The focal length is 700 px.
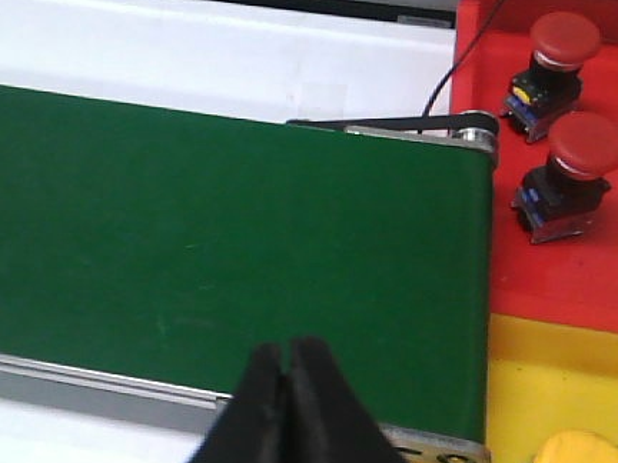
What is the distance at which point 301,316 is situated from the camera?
317mm

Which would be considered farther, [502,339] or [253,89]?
[253,89]

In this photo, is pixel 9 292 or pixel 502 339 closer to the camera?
pixel 9 292

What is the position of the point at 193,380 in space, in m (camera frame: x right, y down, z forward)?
(-0.049, 0.063, 0.300)

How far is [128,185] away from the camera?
352 millimetres

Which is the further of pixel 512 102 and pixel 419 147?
pixel 512 102

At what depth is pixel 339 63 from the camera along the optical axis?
0.489 metres

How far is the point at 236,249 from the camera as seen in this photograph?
1.096ft

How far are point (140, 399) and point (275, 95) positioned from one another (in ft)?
0.773

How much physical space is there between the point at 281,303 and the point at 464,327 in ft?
0.267

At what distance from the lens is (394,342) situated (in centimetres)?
31.1

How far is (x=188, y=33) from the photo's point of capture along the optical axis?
0.502 m

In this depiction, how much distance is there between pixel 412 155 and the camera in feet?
1.191

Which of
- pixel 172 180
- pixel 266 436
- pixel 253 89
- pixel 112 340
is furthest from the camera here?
pixel 253 89

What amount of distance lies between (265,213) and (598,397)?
0.633 feet

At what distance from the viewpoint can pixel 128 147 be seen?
1.191ft

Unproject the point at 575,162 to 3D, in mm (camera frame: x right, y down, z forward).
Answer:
(132, -34, 355)

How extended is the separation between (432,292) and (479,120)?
106 millimetres

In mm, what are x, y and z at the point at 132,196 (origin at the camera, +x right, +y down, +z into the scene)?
(-88, -17, 348)

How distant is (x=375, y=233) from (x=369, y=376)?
0.233ft

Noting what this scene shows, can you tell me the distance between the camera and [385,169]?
359 mm

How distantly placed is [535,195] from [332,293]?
14.3 cm

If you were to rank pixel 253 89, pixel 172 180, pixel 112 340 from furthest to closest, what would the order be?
pixel 253 89, pixel 172 180, pixel 112 340
